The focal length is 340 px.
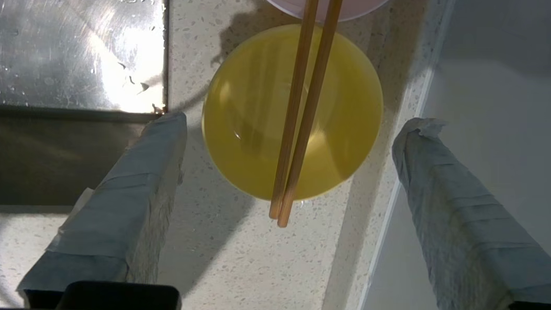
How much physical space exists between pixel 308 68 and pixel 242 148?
0.077 m

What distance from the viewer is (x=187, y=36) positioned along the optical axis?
231 mm

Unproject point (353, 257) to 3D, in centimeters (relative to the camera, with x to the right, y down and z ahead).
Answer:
(6.8, 9.0, 29.8)

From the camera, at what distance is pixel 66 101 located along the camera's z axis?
425 mm

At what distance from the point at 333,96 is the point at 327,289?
20.7 centimetres

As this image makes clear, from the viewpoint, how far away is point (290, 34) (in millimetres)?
217

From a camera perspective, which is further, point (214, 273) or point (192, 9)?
point (214, 273)

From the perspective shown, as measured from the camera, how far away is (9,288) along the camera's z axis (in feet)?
0.926

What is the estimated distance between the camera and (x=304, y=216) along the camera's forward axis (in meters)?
0.310

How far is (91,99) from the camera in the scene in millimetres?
430

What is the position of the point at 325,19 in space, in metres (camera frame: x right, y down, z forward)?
(0.030, -0.081, 0.200)

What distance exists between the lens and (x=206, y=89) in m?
0.248

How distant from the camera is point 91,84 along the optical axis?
424 millimetres

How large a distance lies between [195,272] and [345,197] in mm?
155

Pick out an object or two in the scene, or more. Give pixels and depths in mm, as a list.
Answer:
- grey wall (500, 39): 193 mm
- counter (248, 264): 321 mm
- yellow bowl (248, 117): 255 mm

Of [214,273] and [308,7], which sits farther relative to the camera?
[214,273]

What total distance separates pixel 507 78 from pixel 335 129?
108mm

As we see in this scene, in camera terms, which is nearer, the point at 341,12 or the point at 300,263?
the point at 341,12
